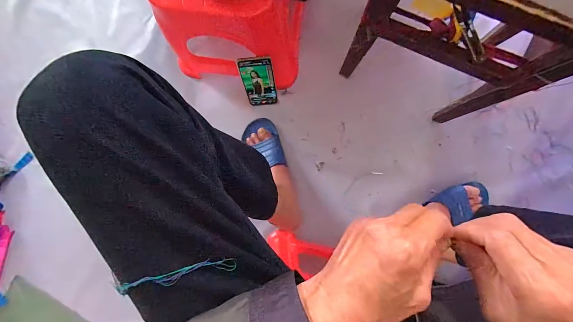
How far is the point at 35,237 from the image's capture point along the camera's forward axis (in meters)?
0.735

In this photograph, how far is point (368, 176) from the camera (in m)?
0.700

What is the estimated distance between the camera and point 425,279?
0.219 metres

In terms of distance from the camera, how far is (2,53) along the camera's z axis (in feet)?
2.427

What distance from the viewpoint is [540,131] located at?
68.7 cm

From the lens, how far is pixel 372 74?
0.697m

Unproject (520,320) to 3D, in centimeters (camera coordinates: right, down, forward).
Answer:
(18.0, 12.3, 21.2)

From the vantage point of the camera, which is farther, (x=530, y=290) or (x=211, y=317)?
(x=211, y=317)

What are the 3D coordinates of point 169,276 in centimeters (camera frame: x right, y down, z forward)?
(-11.2, 11.0, 26.3)

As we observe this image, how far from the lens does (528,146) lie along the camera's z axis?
0.691 m

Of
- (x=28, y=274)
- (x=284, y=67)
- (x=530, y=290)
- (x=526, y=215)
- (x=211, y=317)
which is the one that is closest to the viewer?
(x=530, y=290)

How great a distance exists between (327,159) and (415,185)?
22.7 cm

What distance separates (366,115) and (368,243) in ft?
1.775

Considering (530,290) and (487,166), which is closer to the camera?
(530,290)

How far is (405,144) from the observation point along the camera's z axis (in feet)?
2.290

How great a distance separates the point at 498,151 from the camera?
0.693 m

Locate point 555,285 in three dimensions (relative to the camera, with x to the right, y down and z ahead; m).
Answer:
(0.188, 0.087, 0.192)

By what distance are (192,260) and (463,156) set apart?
2.267ft

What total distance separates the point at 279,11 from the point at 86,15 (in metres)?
0.564

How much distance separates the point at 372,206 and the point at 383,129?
0.198 m

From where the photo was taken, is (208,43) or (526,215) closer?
(526,215)

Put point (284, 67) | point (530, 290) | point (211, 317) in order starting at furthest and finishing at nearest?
point (284, 67), point (211, 317), point (530, 290)

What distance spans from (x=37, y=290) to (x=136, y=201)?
780mm
